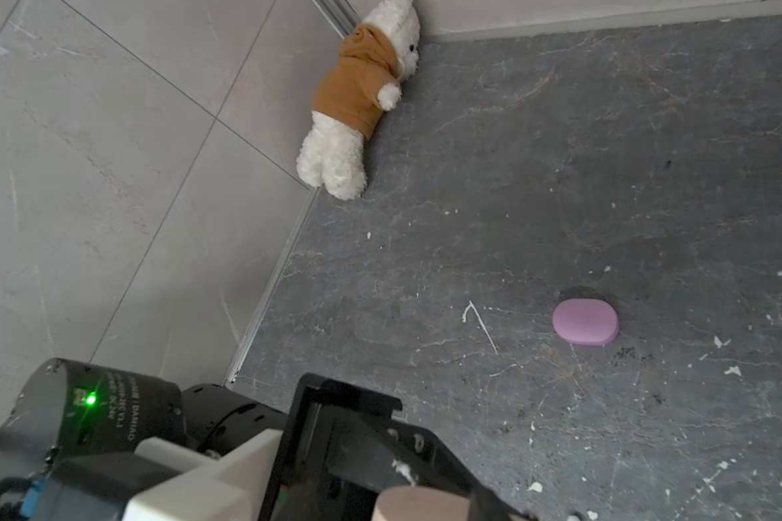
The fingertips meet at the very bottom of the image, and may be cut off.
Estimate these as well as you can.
Distance the end effector must still advance to draw even with the shut lilac case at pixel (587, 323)?
29.8 cm.
The shut lilac case - right of the hand or not?
Yes.
